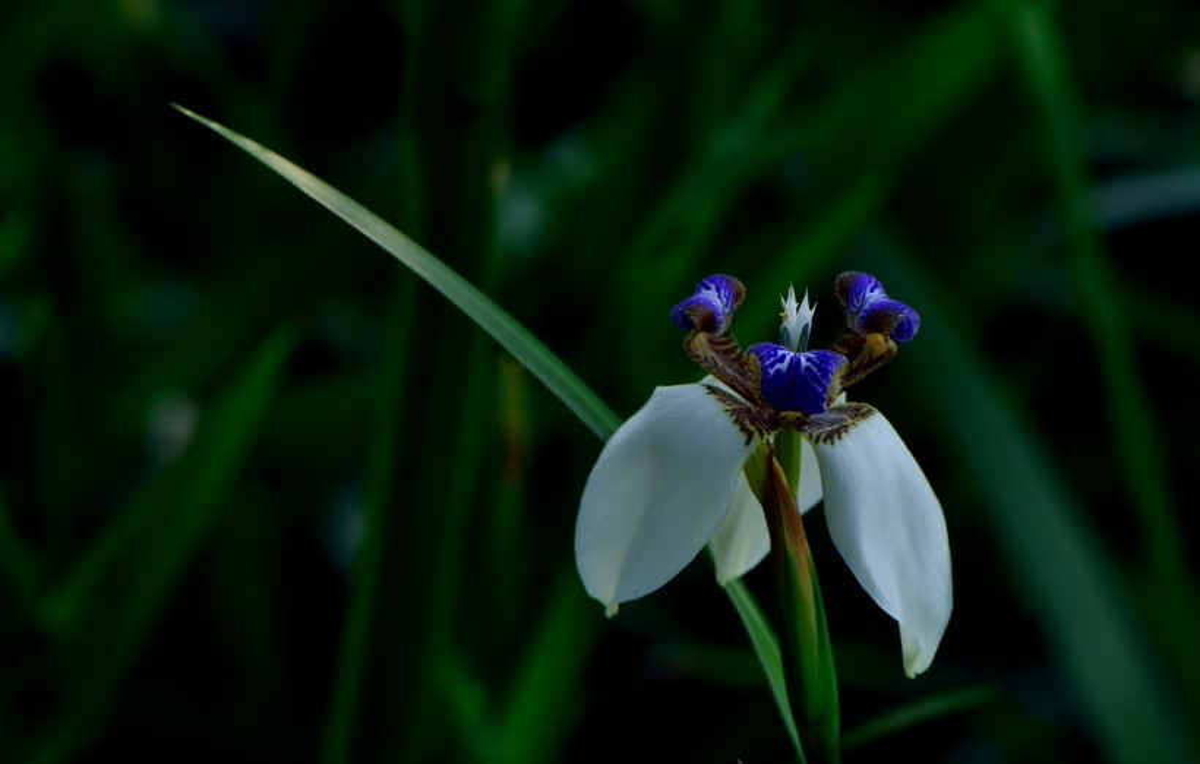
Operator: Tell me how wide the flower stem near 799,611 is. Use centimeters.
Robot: 0.8 cm
